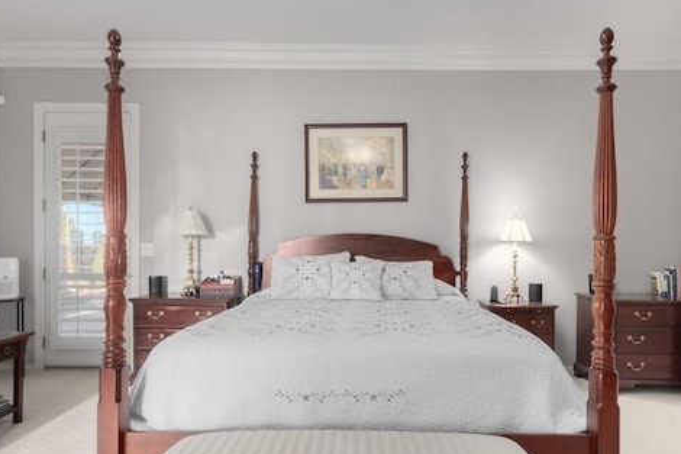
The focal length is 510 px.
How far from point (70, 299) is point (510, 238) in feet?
13.6

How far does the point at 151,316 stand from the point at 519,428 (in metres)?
3.28

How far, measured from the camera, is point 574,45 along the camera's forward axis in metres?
4.65

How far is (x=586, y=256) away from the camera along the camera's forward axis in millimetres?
4680

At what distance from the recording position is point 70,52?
483 centimetres

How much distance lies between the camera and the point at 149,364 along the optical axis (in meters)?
2.23

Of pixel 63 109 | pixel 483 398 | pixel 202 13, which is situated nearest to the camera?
pixel 483 398

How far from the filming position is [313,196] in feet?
15.7

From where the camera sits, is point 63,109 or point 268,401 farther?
point 63,109

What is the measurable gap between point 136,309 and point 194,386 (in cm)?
246

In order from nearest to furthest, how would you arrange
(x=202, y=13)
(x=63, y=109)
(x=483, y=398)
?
(x=483, y=398) < (x=202, y=13) < (x=63, y=109)

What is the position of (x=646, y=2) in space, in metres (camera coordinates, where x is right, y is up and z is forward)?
(2.32, 1.69, 3.84)

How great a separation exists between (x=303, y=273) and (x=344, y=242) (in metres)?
0.69

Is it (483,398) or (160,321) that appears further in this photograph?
(160,321)

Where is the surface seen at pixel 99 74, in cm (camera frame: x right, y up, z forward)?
(-227, 143, 489)

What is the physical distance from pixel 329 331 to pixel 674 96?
4274 millimetres

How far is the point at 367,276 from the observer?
3.98 m

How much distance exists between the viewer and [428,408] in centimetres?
205

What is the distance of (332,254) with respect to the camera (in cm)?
458

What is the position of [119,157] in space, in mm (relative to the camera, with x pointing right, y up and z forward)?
(-937, 293, 2187)

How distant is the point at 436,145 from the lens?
15.7ft

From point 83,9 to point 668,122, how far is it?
17.0 feet
